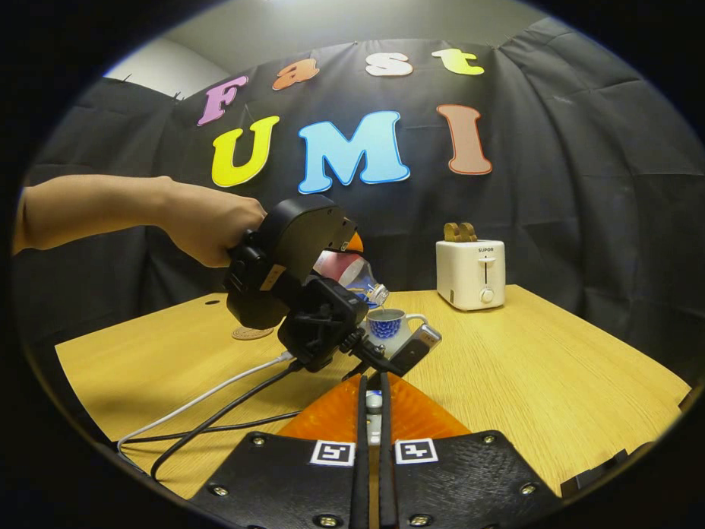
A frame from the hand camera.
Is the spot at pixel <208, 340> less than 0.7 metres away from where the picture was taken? yes
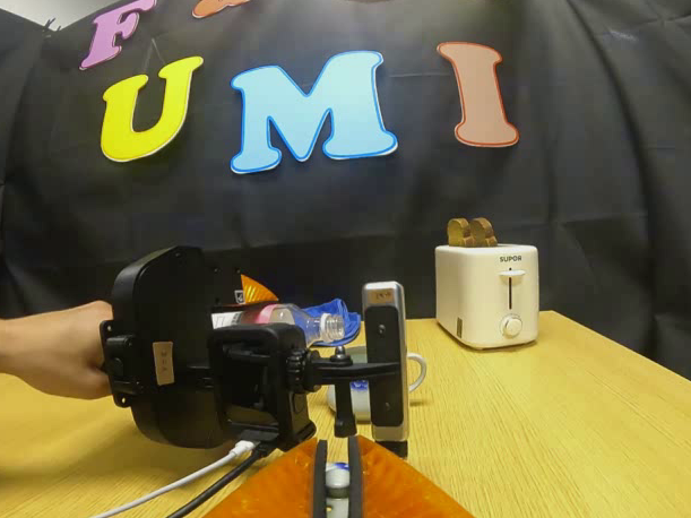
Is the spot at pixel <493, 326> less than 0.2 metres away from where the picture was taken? no
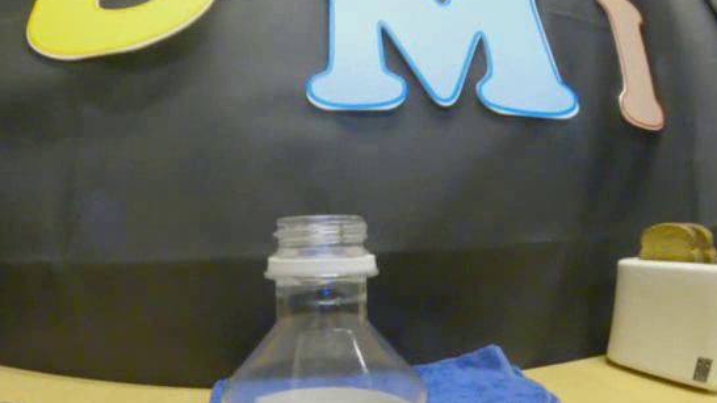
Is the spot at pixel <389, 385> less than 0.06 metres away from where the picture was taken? no
